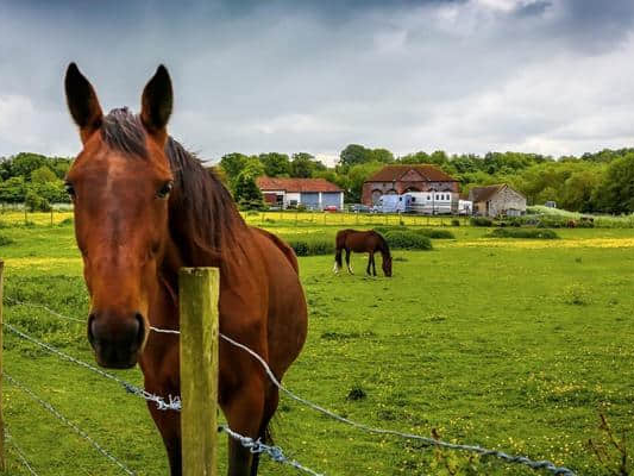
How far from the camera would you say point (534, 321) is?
12.2 meters

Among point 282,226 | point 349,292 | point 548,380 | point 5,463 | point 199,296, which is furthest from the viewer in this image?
point 282,226

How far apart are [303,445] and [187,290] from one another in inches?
180

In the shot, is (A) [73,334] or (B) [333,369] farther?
(A) [73,334]

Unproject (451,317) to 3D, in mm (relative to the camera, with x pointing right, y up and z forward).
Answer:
(2863, -1684, 12832)

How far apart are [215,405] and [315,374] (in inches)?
264

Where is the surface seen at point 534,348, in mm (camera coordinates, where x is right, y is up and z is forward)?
(3645, -1842, 10049)

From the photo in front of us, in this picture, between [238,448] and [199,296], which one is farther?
[238,448]

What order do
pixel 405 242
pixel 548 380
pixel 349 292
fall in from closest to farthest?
1. pixel 548 380
2. pixel 349 292
3. pixel 405 242

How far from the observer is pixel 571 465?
5509 millimetres

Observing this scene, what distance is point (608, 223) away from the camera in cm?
5080

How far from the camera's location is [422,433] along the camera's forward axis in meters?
6.43

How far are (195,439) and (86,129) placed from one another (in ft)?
4.34

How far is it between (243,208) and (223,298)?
58931mm

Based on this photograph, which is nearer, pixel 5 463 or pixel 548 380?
pixel 5 463

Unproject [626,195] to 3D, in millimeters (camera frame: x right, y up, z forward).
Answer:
(39250, 5356, 75834)

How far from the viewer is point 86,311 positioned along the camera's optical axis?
12367 millimetres

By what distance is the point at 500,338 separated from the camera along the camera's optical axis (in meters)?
10.8

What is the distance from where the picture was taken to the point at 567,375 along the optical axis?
836 centimetres

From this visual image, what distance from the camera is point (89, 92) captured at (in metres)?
2.45

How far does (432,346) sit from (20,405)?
20.3ft

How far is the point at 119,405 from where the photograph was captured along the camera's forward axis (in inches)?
291

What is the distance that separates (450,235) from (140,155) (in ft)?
118
